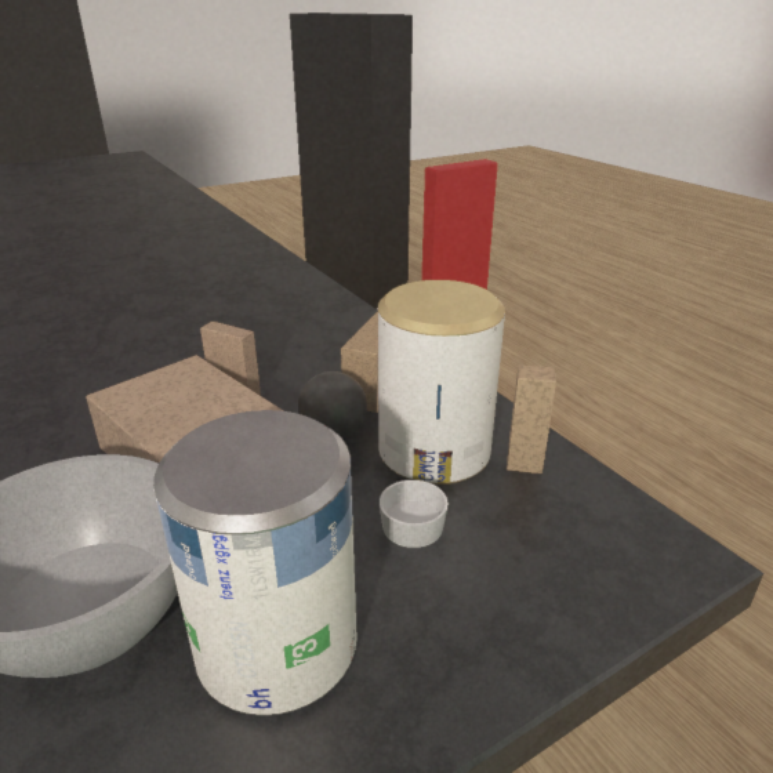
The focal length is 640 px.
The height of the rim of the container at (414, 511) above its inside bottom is 1.4 cm.
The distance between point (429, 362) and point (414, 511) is 8.9 cm.
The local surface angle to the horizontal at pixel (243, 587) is 90 degrees.
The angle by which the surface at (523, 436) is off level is 90 degrees.
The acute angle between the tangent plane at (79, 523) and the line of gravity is 29 degrees.
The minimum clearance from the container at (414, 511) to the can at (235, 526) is 4.8 cm.
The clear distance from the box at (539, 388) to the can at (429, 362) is 1.1 cm.
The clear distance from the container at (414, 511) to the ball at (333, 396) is 6.3 cm.
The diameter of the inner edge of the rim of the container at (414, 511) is 3.5 cm.
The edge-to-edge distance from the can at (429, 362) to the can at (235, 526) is 9.8 cm.
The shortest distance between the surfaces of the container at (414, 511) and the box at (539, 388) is 6.2 cm.
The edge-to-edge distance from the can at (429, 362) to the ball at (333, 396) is 1.2 cm.
